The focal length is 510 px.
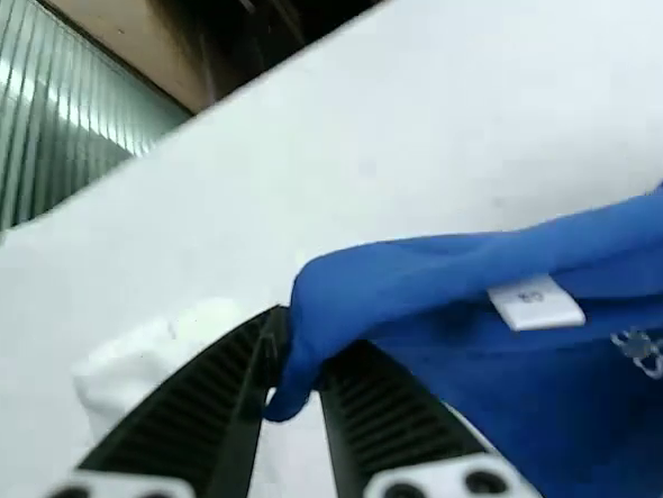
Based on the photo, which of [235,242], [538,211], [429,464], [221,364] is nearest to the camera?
[429,464]

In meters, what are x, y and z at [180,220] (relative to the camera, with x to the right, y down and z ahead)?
(-0.146, -0.027, 0.487)

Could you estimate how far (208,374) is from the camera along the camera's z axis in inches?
4.12

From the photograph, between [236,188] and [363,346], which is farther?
[236,188]

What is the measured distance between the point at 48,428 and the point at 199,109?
115.8 centimetres

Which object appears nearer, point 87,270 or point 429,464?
point 429,464

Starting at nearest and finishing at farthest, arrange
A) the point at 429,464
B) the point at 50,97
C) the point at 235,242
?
1. the point at 429,464
2. the point at 235,242
3. the point at 50,97

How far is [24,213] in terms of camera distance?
2.530ft

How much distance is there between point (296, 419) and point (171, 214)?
251 mm

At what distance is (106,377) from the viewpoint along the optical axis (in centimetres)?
37.8

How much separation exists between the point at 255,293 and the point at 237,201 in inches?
3.91

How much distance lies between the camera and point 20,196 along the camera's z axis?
78.1cm

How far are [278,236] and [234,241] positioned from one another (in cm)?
4.6

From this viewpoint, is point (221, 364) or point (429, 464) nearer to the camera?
point (429, 464)

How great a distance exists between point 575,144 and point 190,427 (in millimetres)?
328

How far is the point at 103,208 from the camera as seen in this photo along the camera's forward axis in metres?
0.55

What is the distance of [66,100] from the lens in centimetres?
101.8

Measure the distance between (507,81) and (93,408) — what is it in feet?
1.29

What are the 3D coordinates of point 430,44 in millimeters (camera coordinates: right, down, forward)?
(84, -174, 435)

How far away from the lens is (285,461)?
33.8 centimetres

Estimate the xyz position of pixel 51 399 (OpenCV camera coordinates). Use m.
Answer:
(-0.261, 0.140, 0.469)

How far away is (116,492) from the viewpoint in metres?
0.07

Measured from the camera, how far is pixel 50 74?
3.344 feet
